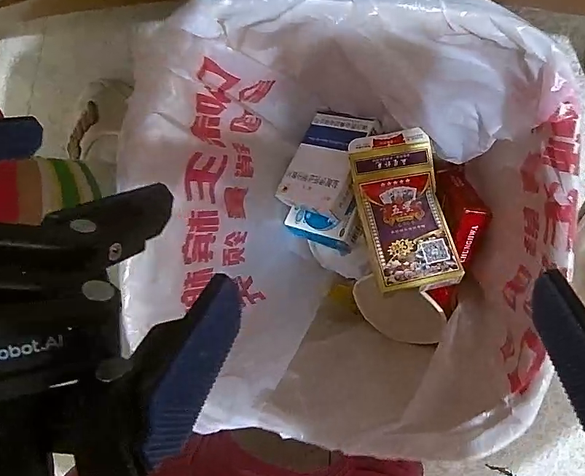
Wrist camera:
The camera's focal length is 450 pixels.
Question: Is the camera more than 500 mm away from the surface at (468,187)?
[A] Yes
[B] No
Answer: [B] No

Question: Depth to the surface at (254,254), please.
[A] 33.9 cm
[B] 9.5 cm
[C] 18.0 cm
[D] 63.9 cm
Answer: [A] 33.9 cm

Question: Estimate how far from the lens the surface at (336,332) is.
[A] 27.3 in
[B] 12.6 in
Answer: [B] 12.6 in

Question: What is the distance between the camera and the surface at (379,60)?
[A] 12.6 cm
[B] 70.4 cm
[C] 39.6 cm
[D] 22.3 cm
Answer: [D] 22.3 cm

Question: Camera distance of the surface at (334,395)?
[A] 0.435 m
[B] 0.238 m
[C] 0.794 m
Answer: [B] 0.238 m

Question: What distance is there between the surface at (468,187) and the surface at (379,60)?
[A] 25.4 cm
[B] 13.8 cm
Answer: [B] 13.8 cm

